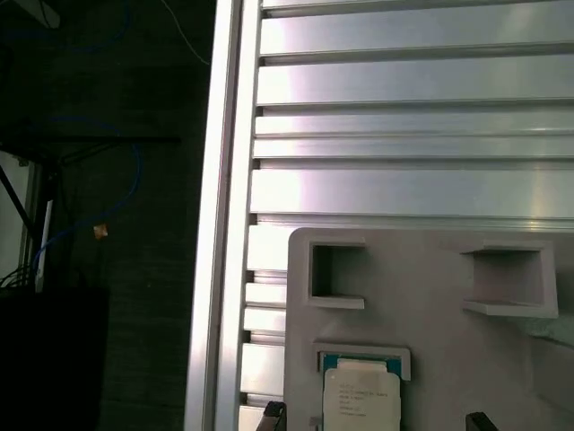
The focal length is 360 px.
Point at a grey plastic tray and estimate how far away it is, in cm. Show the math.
Position in the image: (433, 294)
Edges: (286, 329), (518, 329)
Apparent span = 518 - 286 = 232 px
True span ~ 14.1 cm
Distance = focal length * true span / apparent span = 360 * 14.1 / 232 = 21.9 cm
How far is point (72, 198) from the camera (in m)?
1.059
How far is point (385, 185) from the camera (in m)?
0.236
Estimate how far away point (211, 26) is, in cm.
108.5
